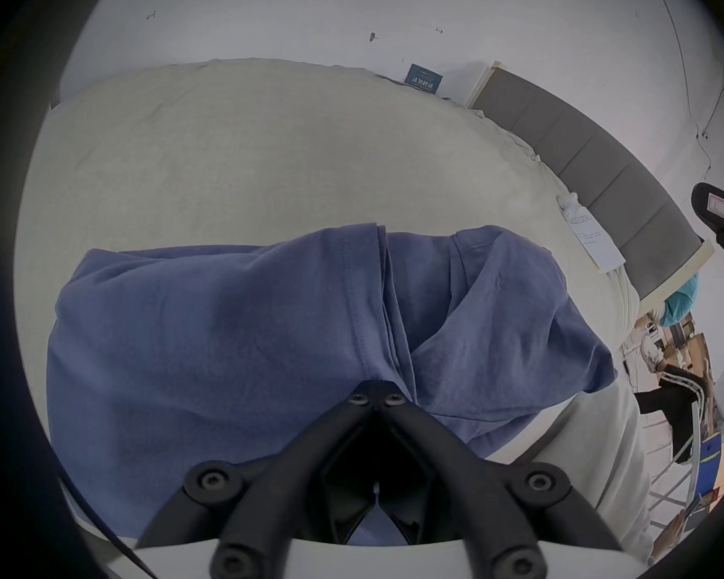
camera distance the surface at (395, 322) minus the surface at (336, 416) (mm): 52
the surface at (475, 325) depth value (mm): 128
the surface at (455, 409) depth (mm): 118
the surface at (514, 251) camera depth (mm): 141
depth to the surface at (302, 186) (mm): 197
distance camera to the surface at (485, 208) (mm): 294
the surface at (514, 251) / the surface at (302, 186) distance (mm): 181
